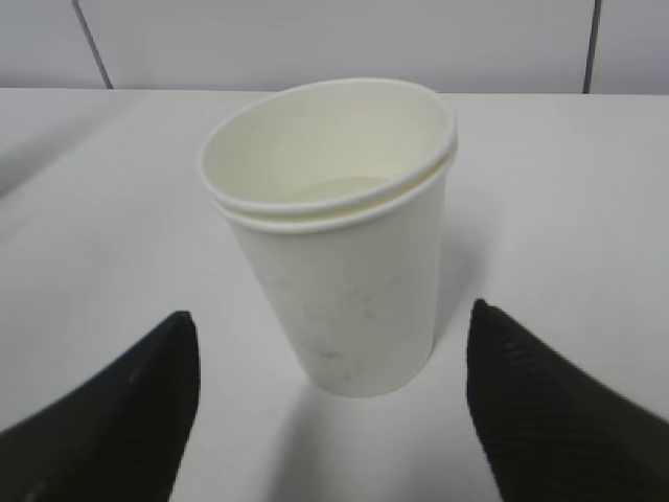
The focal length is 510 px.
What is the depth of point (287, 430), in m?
0.173
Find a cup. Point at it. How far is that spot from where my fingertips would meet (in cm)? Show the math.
Where the fingertips would meet: pixel (331, 339), depth: about 12.1 cm
Cup: pixel (340, 272), depth: about 13.0 cm
Forward = object depth - fingertip depth = 13.0 - 12.1 = 0.9 cm
Right of the fingertips: about 0.2 cm
Down from the fingertips: about -1.5 cm
Straight-line distance = sqrt(forward^2 + right^2 + down^2) = sqrt(0.9^2 + 0.2^2 + (-1.5)^2) = 1.8 cm
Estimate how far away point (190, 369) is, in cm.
11.2
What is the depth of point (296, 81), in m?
0.417
